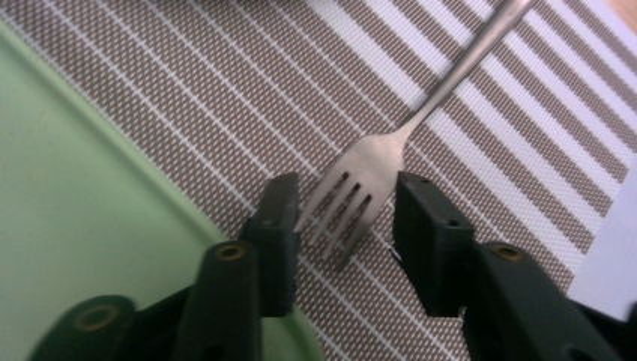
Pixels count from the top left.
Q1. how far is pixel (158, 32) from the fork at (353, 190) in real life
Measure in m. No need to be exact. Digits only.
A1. 0.09

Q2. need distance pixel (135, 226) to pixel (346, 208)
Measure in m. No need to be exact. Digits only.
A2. 0.07

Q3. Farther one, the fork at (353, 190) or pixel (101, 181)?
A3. fork at (353, 190)

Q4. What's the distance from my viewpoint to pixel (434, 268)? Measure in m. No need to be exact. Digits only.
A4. 0.07

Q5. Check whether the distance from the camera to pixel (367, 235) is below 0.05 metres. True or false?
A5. false

